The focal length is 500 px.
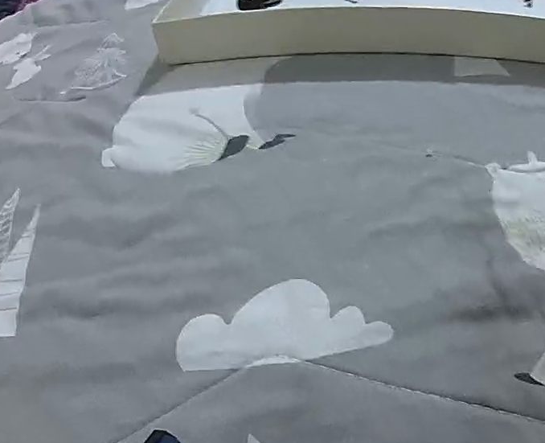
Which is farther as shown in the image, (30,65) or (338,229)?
(30,65)

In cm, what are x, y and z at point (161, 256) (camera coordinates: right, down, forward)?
(-5.0, 1.5, 21.9)

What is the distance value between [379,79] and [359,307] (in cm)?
15.6

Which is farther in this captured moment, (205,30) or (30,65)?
(30,65)

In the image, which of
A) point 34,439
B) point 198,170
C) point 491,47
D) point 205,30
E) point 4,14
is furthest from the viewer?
point 4,14

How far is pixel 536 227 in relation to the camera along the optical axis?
194mm

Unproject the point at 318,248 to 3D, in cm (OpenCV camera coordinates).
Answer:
(1.9, 1.1, 20.6)

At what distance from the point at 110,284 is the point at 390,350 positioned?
0.126 metres

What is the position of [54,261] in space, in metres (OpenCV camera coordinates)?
(-0.110, 0.016, 0.232)

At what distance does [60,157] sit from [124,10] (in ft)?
0.702

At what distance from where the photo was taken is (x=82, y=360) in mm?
192

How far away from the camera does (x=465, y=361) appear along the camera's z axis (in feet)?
0.530

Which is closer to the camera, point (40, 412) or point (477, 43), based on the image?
point (40, 412)

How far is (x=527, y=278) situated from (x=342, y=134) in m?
0.120

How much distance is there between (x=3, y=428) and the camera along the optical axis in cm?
17.7

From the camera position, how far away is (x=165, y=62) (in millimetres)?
332

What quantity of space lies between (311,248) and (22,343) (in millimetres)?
140

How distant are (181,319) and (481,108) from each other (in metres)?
0.191

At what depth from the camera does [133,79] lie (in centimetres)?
33.3

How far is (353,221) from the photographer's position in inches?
8.39

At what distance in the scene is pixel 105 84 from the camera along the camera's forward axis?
1.107 ft

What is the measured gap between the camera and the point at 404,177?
226 millimetres

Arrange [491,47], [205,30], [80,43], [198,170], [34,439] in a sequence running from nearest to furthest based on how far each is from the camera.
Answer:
[34,439] < [198,170] < [491,47] < [205,30] < [80,43]
